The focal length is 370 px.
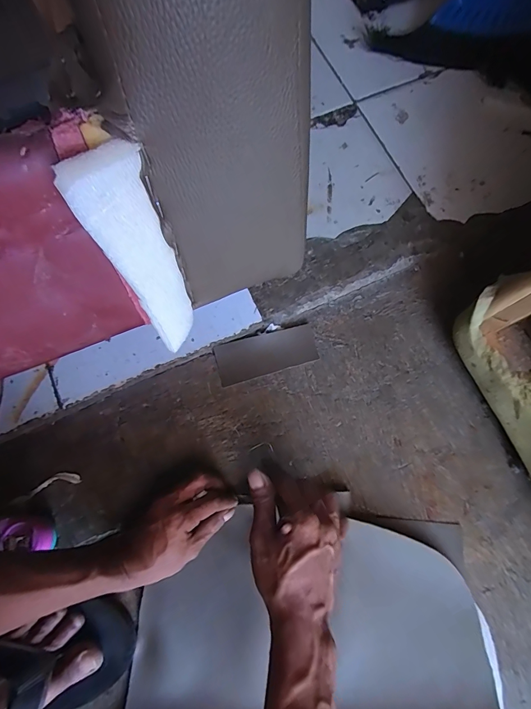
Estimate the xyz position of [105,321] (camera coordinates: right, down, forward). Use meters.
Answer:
(-0.100, -0.021, 0.229)

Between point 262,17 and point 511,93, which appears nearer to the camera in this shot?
point 262,17

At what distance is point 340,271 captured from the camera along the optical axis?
542mm

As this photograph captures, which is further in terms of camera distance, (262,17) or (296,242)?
(296,242)

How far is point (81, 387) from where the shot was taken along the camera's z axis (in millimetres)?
493

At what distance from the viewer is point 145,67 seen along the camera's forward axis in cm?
12.7

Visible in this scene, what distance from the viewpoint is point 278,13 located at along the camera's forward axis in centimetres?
12.7

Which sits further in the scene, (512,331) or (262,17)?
(512,331)

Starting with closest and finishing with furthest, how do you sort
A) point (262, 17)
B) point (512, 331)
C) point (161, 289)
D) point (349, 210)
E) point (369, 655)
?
point (262, 17)
point (161, 289)
point (369, 655)
point (512, 331)
point (349, 210)

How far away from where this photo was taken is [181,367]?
0.52m

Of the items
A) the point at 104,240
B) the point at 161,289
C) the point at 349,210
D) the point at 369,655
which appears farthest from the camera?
the point at 349,210

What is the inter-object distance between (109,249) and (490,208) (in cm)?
60.8

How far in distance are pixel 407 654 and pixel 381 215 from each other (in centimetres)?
57.7

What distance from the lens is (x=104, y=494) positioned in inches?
18.61

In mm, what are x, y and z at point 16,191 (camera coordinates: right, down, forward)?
(-103, -67, 152)

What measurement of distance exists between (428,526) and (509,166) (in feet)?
1.84

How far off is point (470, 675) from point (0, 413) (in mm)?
640

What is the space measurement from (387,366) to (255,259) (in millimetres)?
349

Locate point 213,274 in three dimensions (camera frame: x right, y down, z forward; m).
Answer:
(-0.033, -0.050, 0.227)

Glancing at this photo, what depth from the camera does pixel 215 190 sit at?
17.5cm

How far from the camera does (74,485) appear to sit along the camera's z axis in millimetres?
472

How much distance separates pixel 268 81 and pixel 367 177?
499 mm

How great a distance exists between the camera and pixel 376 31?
2.139ft
